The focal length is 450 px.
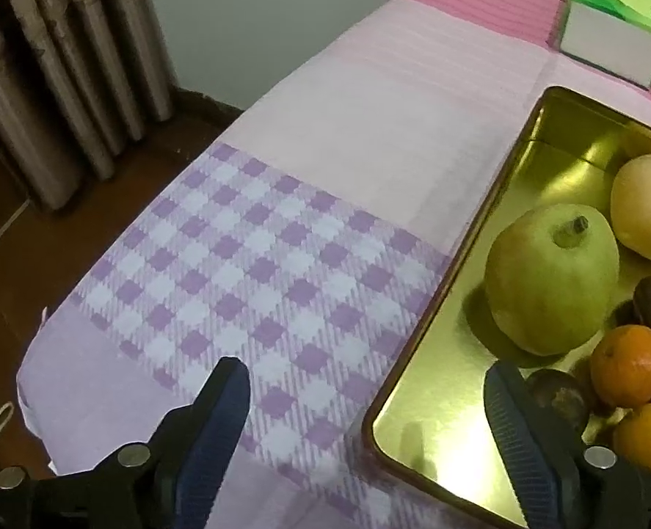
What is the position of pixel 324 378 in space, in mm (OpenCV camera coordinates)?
(-1, 52, 202)

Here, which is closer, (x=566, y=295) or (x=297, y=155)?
(x=566, y=295)

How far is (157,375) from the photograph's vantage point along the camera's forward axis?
20.7cm

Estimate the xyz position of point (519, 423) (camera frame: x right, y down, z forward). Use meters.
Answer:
(0.041, 0.034, 0.085)

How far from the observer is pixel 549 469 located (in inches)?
2.71

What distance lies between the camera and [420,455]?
0.18 meters

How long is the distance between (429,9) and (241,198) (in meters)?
0.28

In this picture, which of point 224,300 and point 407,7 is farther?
point 407,7

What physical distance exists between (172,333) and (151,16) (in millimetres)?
909

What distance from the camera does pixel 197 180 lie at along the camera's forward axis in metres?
0.27

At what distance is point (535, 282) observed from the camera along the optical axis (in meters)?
0.16

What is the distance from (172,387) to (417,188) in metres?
0.17

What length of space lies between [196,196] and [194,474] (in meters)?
0.21

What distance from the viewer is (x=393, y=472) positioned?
0.452ft

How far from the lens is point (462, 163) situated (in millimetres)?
265

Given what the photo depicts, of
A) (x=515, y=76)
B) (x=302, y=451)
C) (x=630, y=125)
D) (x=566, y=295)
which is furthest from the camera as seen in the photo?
(x=515, y=76)

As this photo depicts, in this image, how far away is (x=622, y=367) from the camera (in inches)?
6.31

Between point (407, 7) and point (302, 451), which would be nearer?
point (302, 451)

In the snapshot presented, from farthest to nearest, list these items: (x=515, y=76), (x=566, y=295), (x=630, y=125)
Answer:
(x=515, y=76)
(x=630, y=125)
(x=566, y=295)

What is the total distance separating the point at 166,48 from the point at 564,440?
109.1 cm

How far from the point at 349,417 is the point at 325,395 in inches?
0.59

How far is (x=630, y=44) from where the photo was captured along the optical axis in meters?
0.28

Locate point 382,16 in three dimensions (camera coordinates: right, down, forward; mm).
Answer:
(49, -226, 366)
